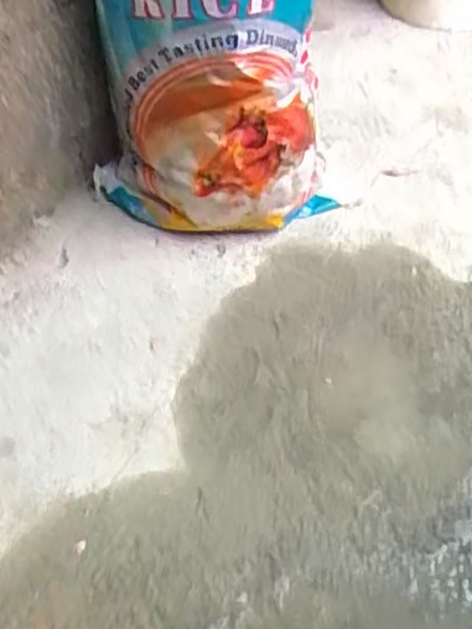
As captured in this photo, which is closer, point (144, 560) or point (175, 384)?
point (144, 560)

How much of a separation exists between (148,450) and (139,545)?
0.124 meters

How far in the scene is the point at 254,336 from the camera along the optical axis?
102.6 centimetres

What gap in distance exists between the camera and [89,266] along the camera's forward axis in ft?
3.642

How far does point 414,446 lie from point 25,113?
0.683 metres

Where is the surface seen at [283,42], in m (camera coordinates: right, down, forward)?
(0.064, -0.369, 1.004)

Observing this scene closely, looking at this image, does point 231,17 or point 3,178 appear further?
point 3,178

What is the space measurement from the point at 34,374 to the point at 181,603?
353 millimetres

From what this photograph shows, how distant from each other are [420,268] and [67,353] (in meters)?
0.537

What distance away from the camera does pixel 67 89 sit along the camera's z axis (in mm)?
1123

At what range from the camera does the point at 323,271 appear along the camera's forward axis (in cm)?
113.9

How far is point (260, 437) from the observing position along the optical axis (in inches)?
36.93

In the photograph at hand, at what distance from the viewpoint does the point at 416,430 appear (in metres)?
0.962

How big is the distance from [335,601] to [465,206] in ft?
2.375

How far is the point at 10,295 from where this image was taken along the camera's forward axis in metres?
1.047

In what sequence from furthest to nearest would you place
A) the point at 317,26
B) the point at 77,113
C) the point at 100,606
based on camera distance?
the point at 317,26, the point at 77,113, the point at 100,606

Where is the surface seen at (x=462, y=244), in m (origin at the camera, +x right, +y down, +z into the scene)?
(0.348, -0.109, 1.174)

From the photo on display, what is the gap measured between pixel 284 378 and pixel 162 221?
0.336 meters

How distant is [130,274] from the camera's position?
1096 mm

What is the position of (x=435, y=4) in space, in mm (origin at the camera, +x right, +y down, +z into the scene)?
(422, -657, 1583)

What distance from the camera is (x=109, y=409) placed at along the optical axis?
939 mm

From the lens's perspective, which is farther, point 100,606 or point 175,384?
point 175,384

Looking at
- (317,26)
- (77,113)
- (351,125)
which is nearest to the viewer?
(77,113)
